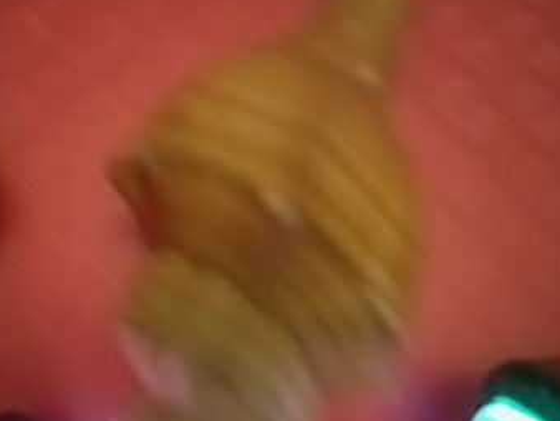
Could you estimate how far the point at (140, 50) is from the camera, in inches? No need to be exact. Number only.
3
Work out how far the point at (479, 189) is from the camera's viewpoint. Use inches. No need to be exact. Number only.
3
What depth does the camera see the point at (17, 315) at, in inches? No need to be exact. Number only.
3
